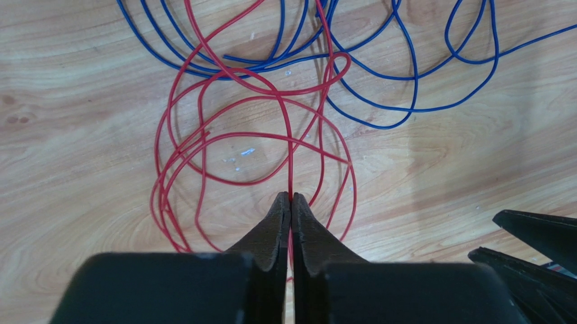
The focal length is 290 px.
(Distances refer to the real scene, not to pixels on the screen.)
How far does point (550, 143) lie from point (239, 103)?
0.236 m

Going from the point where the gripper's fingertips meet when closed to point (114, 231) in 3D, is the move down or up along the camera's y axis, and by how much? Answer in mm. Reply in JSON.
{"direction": "down", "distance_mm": 25}

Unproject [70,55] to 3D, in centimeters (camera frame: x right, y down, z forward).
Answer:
(-11.2, -5.5, 14.5)

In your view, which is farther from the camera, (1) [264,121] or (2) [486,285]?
(1) [264,121]

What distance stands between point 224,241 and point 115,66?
0.130 m

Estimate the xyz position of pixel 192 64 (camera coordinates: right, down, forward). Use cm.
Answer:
(-5.2, -5.2, 15.1)

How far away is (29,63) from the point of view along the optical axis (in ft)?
0.473

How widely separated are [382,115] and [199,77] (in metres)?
0.114

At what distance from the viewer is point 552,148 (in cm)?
22.5

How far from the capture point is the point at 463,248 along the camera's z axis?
0.850ft

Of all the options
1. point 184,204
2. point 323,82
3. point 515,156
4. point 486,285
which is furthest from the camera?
point 515,156

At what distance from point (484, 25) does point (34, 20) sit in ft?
0.789

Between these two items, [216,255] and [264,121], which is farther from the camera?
[264,121]

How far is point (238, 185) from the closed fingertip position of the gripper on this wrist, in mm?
56

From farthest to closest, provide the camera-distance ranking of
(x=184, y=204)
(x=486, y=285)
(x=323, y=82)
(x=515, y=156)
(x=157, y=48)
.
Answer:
(x=515, y=156) > (x=184, y=204) > (x=323, y=82) > (x=157, y=48) > (x=486, y=285)

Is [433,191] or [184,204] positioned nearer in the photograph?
[184,204]

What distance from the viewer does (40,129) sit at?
0.520 ft

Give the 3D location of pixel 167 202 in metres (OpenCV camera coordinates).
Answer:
(-0.082, 0.025, 0.191)

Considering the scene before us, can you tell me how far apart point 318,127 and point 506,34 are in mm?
129

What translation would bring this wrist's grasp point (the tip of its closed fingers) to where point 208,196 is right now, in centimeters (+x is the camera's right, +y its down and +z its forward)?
(-5.5, 0.2, 4.4)

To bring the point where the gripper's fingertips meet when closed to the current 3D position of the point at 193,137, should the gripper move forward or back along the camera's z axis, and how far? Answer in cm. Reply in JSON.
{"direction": "forward", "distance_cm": 2.5}

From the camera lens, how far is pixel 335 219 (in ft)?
0.722

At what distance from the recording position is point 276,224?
101mm

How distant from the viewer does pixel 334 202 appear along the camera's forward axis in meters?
0.213

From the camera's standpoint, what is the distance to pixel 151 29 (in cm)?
14.6

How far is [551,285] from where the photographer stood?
5.78 inches

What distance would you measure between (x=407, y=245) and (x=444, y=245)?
0.116 feet
